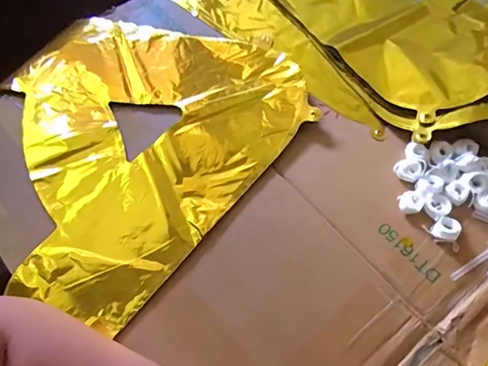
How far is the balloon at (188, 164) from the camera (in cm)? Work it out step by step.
Opposite edges: (111, 20), (111, 338)
Physical span ≈ 32.1 cm
Span in the image = 338 - 20 = 318 px
Focal length ≈ 400 px
Depth = focal length · physical span / span in the image = 400 · 32.1 / 318 = 40.4 cm
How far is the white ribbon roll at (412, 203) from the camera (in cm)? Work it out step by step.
Opposite edges: (397, 202), (424, 202)
Physical span ≈ 2.4 cm
Span in the image = 424 - 397 = 27 px
Depth = focal length · physical span / span in the image = 400 · 2.4 / 27 = 35.6 cm
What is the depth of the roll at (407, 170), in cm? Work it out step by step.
Opposite edges: (392, 168), (425, 168)
Physical span ≈ 3.0 cm
Span in the image = 425 - 392 = 33 px
Depth = focal length · physical span / span in the image = 400 · 3.0 / 33 = 36.4 cm
